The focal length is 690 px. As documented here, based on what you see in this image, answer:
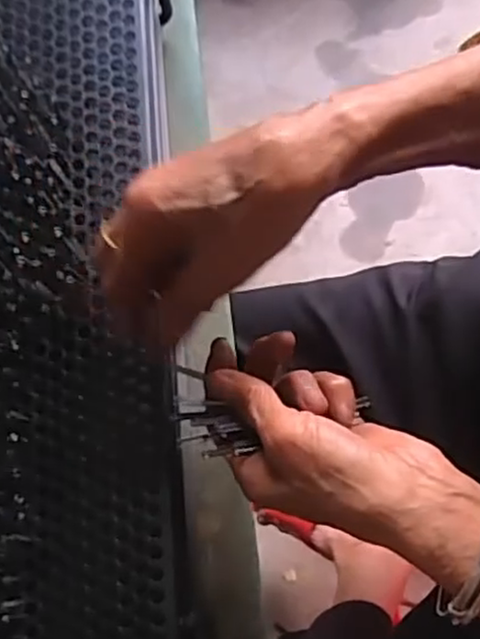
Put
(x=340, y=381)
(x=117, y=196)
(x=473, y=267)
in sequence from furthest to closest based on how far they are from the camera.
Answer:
(x=473, y=267) → (x=117, y=196) → (x=340, y=381)

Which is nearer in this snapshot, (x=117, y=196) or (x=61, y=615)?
(x=61, y=615)

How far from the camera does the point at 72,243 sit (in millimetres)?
420

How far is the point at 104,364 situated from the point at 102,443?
0.05 meters

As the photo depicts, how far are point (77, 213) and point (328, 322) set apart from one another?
21.5 cm

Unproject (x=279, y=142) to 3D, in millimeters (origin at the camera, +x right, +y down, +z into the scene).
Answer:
(18, -71, 316)

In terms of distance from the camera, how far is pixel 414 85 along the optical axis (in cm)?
33.9

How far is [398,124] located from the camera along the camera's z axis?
1.086ft

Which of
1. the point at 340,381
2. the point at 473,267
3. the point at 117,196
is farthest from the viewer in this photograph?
the point at 473,267

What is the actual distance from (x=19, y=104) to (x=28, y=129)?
20 mm

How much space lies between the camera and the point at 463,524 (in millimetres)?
280

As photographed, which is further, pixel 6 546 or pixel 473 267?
pixel 473 267

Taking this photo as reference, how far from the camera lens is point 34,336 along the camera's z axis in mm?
400

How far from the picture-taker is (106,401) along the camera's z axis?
0.39m

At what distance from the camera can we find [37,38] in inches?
19.54

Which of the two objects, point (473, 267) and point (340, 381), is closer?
point (340, 381)

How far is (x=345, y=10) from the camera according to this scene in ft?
4.50

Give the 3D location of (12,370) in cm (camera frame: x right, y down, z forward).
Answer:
(-12.7, 3.2, 39.3)

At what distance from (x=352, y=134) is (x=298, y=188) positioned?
0.03m

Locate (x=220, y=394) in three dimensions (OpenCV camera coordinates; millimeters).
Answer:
(-10, 41, 357)

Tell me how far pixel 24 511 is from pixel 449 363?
27.6 cm

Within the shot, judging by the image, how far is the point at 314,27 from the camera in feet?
4.48

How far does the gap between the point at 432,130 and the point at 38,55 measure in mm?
273
